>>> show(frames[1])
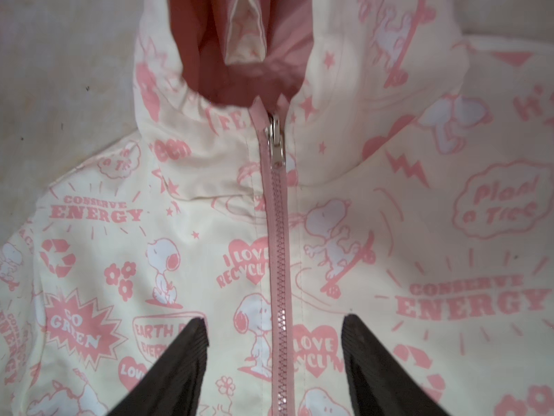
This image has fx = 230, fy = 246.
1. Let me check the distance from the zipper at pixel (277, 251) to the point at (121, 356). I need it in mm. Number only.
162
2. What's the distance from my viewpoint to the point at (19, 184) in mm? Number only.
254
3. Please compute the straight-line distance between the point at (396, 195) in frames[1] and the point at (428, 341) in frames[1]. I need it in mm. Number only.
77
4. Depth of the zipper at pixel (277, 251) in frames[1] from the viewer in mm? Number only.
157
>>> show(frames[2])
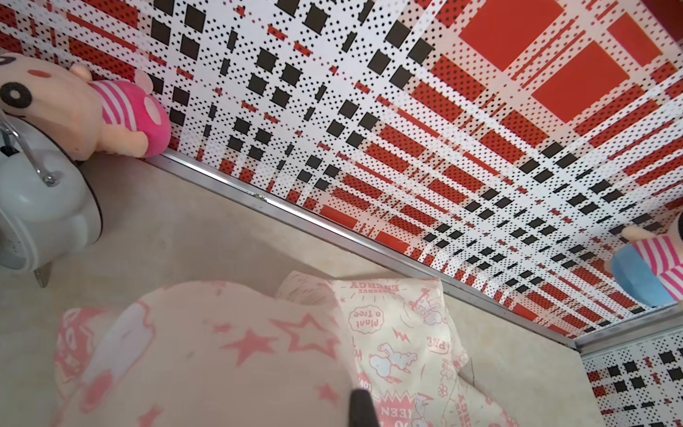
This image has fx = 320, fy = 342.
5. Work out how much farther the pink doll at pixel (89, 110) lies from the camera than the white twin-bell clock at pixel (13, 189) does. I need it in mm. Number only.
114
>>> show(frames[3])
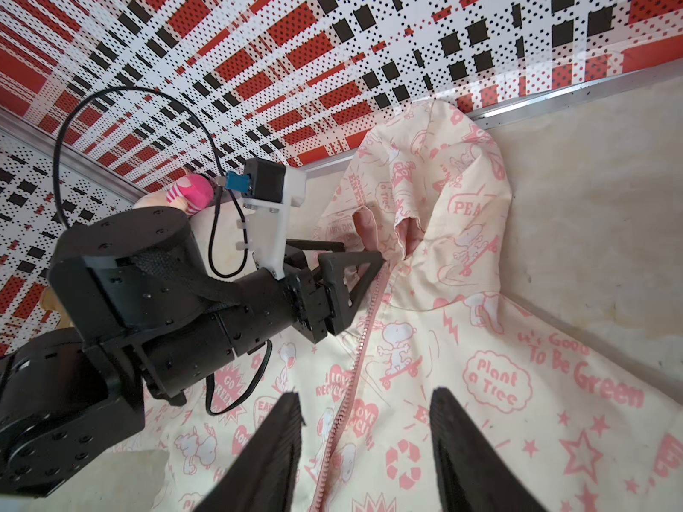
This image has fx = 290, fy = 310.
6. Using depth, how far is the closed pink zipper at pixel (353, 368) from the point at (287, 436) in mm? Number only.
204
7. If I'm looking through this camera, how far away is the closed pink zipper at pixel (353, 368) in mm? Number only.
277
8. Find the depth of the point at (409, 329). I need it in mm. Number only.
255
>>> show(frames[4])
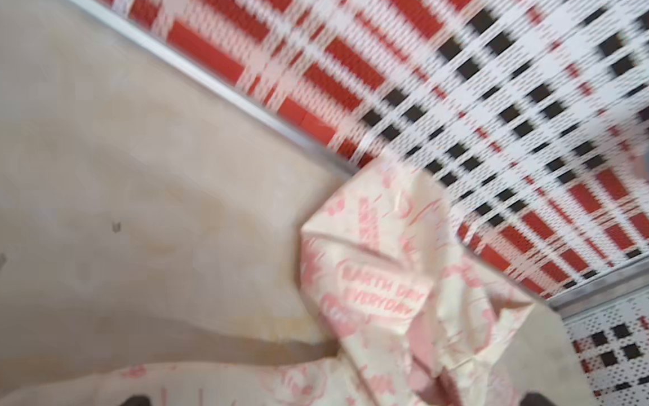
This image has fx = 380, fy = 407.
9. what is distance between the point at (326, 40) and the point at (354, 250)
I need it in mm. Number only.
185
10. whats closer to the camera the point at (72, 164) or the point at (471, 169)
point at (72, 164)
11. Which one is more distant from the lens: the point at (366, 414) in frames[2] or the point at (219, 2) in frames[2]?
point at (219, 2) in frames[2]
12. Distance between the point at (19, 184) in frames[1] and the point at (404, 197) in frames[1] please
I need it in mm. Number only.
386
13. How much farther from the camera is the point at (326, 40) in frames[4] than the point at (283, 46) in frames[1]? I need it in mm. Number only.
178
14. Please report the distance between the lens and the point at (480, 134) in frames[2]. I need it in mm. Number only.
428
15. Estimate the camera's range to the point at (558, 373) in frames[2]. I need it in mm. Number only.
633
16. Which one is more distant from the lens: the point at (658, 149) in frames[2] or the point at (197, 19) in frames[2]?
point at (658, 149) in frames[2]
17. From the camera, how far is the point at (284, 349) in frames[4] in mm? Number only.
229
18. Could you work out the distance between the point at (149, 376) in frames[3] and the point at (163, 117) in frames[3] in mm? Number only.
505
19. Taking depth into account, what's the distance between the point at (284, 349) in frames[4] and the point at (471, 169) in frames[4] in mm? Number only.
343
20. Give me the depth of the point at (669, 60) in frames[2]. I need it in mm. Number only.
337
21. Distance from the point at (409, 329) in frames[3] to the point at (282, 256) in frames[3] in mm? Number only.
128
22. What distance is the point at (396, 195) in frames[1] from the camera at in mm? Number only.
144
